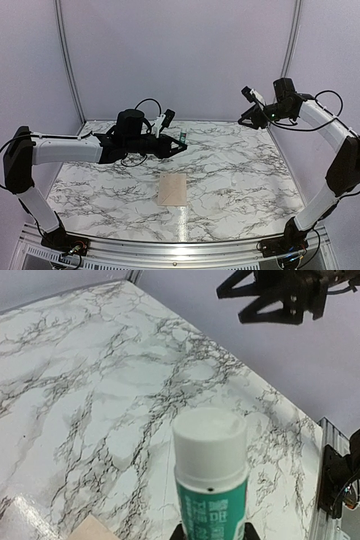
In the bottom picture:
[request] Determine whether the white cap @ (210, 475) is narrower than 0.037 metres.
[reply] Yes.
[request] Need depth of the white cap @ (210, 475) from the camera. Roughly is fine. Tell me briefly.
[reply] The camera is separated from the white cap @ (210, 475) by 2 inches.
